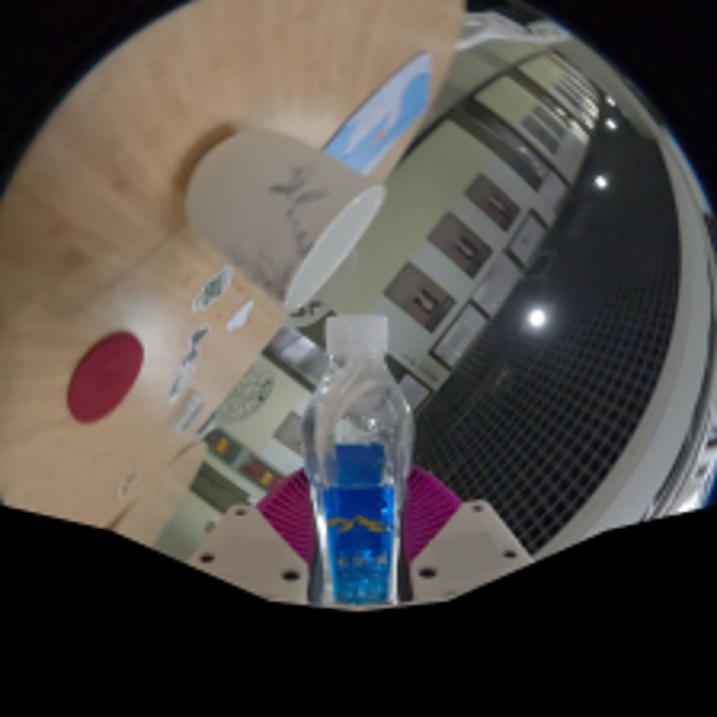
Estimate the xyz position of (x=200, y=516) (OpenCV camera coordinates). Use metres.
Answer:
(-3.208, 3.229, 4.266)

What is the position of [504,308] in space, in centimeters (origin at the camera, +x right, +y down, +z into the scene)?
(199.7, -66.4, 345.4)

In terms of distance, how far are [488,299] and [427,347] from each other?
1.169m

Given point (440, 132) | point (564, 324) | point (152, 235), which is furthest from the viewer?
point (440, 132)

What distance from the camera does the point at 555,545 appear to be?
92.3 cm

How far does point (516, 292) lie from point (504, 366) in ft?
4.423

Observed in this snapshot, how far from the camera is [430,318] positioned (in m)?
3.764

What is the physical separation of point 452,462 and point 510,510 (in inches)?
39.92

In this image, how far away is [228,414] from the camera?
5.006 ft

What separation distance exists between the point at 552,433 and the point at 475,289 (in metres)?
2.637

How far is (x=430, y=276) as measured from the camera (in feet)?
12.045

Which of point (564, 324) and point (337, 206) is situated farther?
point (564, 324)

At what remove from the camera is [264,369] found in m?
1.747

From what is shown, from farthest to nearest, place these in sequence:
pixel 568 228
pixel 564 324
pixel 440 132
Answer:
pixel 440 132 > pixel 568 228 > pixel 564 324

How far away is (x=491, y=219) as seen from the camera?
3517 mm

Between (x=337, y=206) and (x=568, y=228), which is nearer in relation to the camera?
(x=337, y=206)

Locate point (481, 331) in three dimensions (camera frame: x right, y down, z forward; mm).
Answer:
(1745, -368, 3712)

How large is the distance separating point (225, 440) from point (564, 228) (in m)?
6.351

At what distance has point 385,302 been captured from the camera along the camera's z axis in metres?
3.731

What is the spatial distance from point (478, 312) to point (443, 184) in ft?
6.541

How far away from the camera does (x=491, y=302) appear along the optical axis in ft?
12.220

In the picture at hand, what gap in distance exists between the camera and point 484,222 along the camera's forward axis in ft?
11.579

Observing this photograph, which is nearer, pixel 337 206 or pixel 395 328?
pixel 337 206
